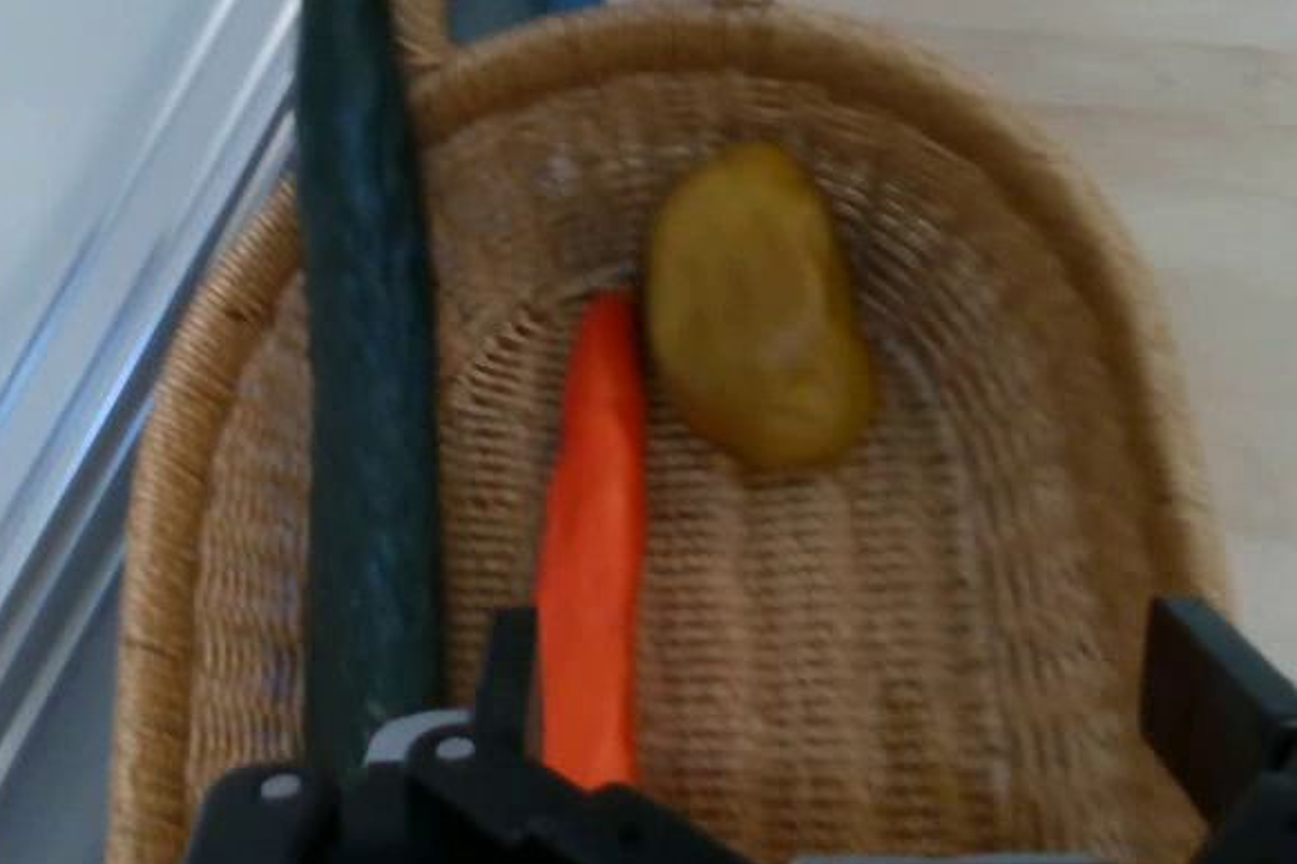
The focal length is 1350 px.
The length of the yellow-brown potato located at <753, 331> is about 8 centimeters.
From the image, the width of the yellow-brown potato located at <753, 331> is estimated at 5 centimeters.
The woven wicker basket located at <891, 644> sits 36 centimeters from the camera.
